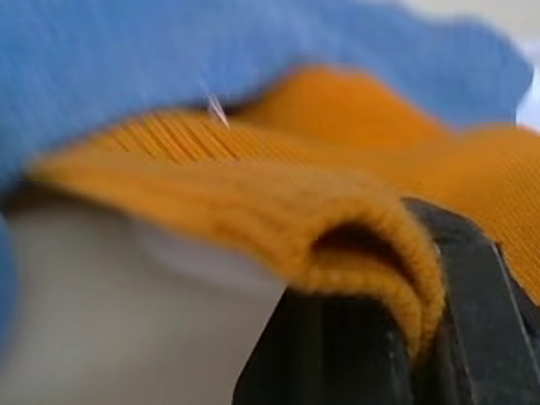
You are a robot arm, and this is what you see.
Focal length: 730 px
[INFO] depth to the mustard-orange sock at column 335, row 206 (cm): 6.5
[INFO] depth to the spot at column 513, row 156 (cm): 11.9
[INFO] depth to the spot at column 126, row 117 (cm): 13.5
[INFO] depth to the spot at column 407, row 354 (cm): 6.5
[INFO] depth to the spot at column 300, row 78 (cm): 16.0
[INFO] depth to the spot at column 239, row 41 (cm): 16.1
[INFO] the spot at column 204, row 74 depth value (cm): 14.8
